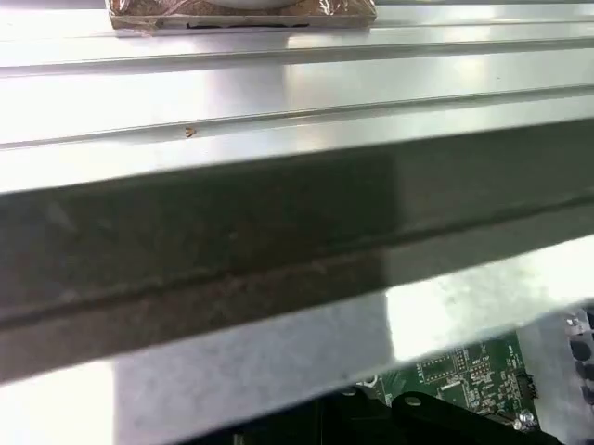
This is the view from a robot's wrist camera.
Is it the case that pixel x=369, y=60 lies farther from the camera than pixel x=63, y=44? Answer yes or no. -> yes
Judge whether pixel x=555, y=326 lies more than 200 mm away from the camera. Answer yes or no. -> yes
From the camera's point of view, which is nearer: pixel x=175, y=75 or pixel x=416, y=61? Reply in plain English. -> Of pixel x=175, y=75 and pixel x=416, y=61, the shallower in depth is pixel x=175, y=75.
